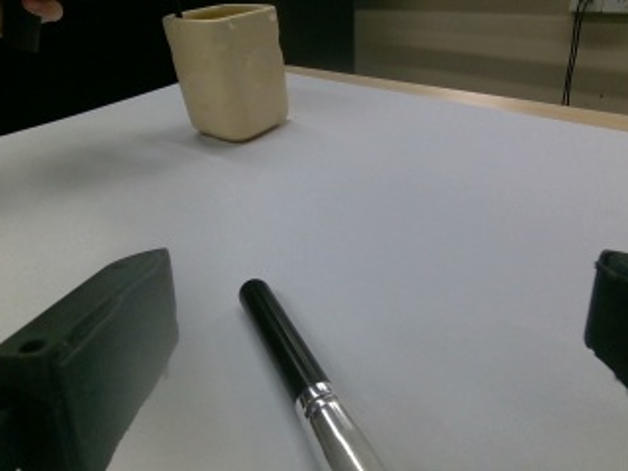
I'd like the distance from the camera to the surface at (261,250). 26.7 centimeters
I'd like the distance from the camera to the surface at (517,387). 16.7 centimeters
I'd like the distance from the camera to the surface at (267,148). 39.6 centimeters
